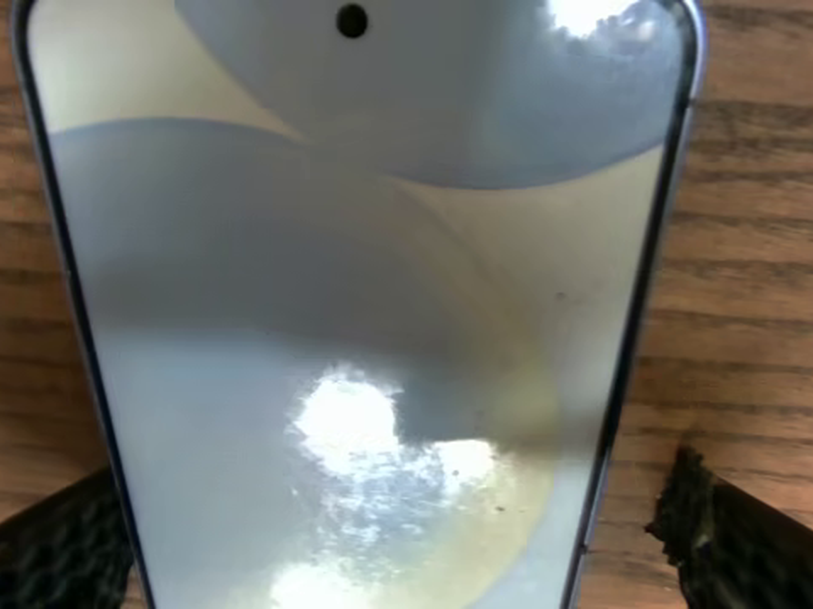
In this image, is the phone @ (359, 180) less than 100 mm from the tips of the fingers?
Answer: Yes
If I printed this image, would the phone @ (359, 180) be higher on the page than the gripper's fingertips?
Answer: Yes
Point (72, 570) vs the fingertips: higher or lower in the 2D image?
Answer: Lower
